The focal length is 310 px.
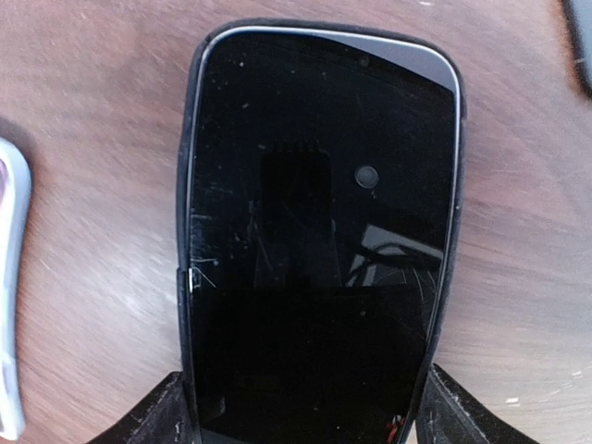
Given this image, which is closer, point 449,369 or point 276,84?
point 276,84

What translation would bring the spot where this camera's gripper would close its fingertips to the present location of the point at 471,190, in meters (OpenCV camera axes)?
(0.055, -0.064, 0.001)

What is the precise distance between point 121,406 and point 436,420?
0.113 meters

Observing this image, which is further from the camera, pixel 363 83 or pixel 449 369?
pixel 449 369

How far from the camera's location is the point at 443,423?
69 millimetres

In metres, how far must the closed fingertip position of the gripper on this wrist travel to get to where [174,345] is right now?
0.045

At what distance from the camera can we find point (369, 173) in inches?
3.20

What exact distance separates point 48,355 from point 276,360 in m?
0.097

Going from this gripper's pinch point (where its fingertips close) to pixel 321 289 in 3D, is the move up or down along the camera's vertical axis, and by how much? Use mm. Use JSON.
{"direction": "up", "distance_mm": 35}

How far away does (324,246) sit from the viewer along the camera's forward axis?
0.272 ft

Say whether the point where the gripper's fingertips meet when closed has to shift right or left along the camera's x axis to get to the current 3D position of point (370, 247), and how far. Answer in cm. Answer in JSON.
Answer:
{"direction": "right", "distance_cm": 1.7}

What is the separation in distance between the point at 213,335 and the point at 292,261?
0.106 ft

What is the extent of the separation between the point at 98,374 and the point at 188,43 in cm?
12.2

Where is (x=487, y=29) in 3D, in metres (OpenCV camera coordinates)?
(0.070, -0.071, 0.088)

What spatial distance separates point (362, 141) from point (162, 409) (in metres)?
0.093

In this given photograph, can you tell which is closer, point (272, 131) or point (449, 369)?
point (272, 131)

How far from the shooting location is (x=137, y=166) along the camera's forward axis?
0.282ft

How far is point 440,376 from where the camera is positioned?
0.079 meters

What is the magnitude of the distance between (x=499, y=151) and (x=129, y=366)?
0.151 m

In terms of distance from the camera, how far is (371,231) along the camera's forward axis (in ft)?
0.273

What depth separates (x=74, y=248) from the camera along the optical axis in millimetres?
87

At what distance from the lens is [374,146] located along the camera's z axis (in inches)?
3.17

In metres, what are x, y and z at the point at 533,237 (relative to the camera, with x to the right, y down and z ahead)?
(0.089, 0.007, 0.097)

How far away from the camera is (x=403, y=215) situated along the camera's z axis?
8.3 cm

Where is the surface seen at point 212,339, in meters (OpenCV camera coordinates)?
(-0.026, 0.035, 0.084)
